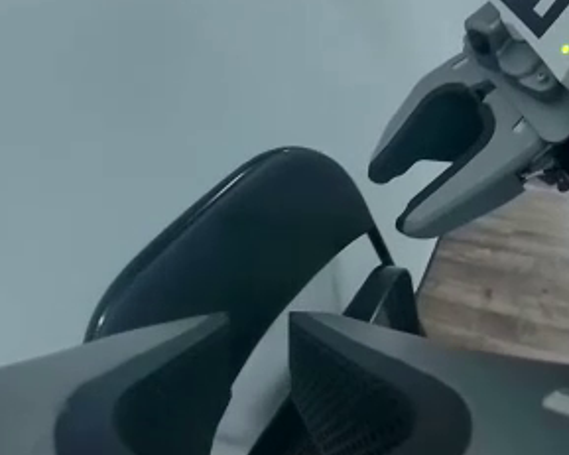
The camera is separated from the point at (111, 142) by 24.4 cm.
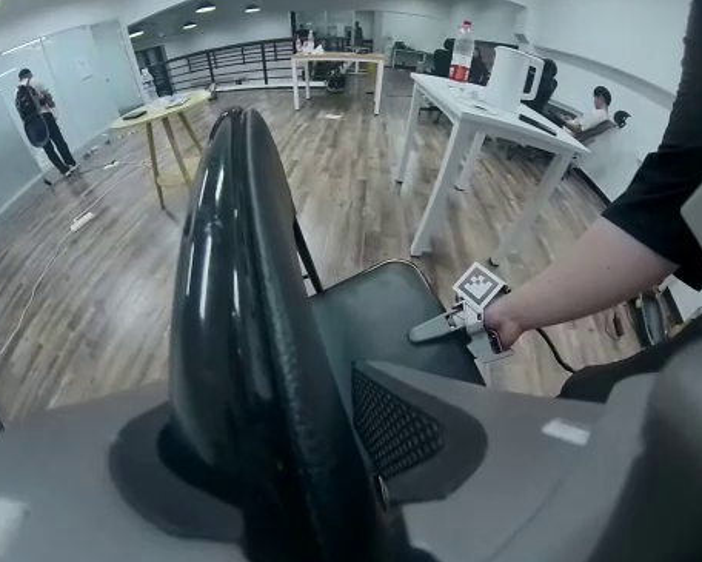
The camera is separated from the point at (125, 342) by 75.3 cm.
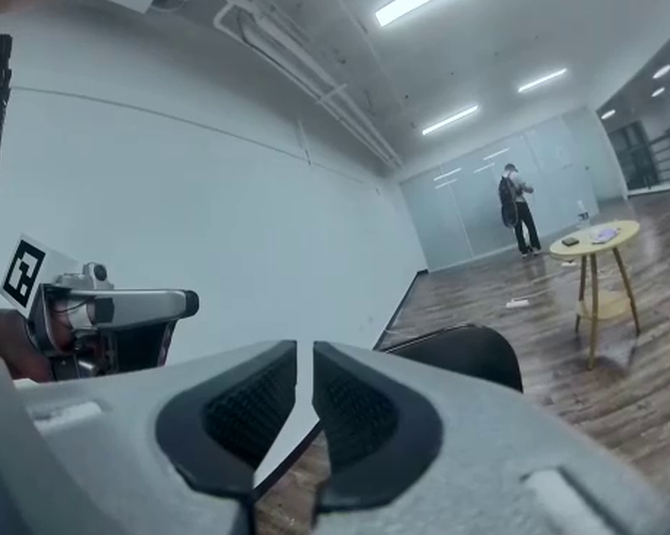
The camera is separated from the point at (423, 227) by 489.7 cm.
